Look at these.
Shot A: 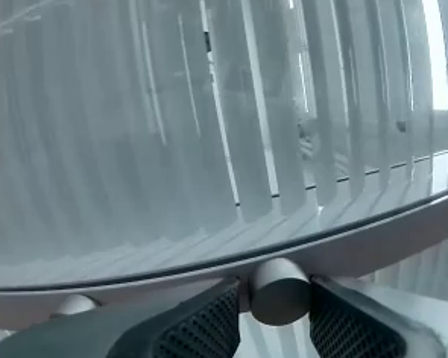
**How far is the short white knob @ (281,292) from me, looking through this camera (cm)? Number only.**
9.5

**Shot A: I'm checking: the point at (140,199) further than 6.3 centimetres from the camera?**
yes

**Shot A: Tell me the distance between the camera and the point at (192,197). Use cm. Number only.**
12.6

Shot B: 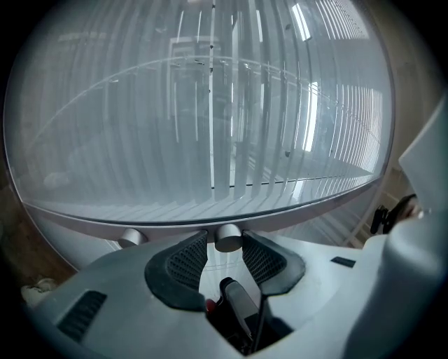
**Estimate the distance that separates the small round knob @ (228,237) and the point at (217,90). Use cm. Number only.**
15.9

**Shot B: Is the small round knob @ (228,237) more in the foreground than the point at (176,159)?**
yes

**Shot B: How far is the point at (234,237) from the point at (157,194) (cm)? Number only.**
10.5

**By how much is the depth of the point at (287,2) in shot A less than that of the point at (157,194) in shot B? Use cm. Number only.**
2.3

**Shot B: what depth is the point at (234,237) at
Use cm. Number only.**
9.0

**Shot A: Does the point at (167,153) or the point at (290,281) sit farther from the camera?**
point at (167,153)

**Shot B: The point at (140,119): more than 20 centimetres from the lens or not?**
no

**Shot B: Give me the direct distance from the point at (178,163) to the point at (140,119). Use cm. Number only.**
7.2

